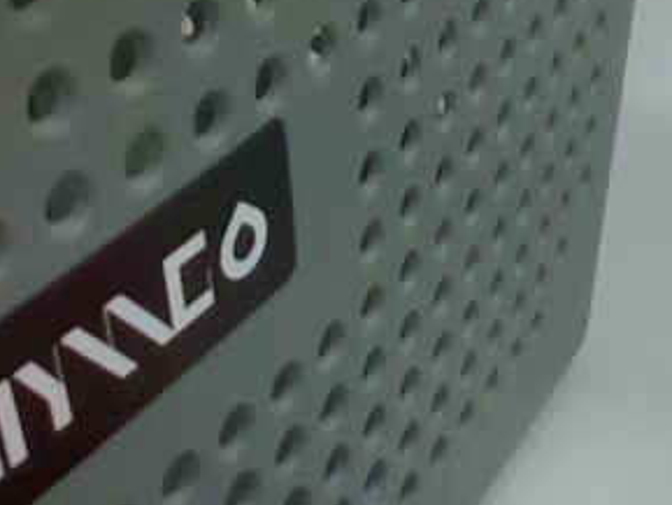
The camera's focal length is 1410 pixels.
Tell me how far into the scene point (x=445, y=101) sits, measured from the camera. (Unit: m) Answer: 0.20 meters
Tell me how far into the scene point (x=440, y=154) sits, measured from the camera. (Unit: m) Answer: 0.20 meters
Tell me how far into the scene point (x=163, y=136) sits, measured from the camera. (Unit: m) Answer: 0.14 meters
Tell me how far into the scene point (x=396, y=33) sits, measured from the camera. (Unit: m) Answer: 0.17 meters
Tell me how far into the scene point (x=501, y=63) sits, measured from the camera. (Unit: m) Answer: 0.21 meters
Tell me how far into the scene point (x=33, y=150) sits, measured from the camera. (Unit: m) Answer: 0.13 meters
